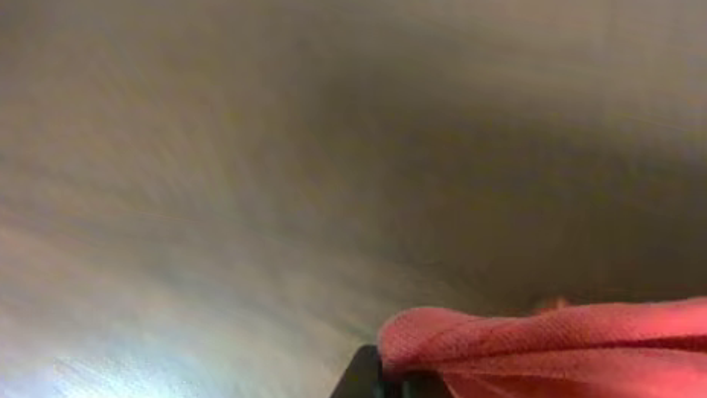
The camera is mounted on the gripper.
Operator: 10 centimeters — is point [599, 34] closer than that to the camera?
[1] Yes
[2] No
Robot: [2]
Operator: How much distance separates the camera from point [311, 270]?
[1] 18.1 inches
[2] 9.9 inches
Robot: [2]
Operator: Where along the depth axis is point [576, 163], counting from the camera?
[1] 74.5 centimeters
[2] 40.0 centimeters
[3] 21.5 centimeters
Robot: [3]
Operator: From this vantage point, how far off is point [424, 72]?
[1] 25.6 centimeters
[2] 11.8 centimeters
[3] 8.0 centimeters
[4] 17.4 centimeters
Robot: [1]
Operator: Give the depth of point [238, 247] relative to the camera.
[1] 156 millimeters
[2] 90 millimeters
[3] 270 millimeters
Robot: [3]
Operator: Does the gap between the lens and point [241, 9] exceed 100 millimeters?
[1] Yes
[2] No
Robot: [1]
